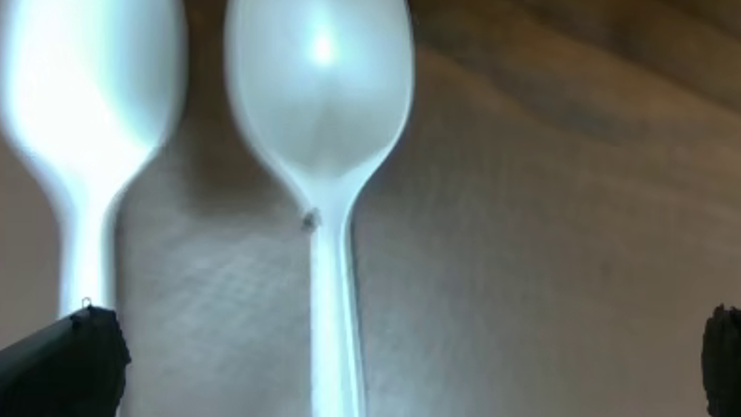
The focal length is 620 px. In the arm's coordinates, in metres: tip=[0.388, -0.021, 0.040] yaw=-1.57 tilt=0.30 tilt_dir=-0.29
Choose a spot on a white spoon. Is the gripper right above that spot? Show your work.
White spoon: at (90, 21)
Spot straight below the gripper: (383, 229)
Offset right in the picture ≈ -0.061 m
Offset up in the picture ≈ 0.048 m
Picture right, in the arm's axes = (cos(yaw), sin(yaw)) = (cos(-1.57), sin(-1.57)) = (0.001, -1.000)
Picture up, in the arm's axes = (-sin(yaw), cos(yaw)) = (1.000, 0.001)
Move = offset right × picture right + offset up × picture up = -0.061 × (0.001, -1.000) + 0.048 × (1.000, 0.001) = (0.048, 0.061) m
New position = tip + move = (0.388, -0.021) + (0.048, 0.061) = (0.436, 0.040) m
Length of the move = √(0.048² + 0.061²) = 0.078 m
Lined up (within 0.02 m)? 0.078 ≥ 0.02, so no
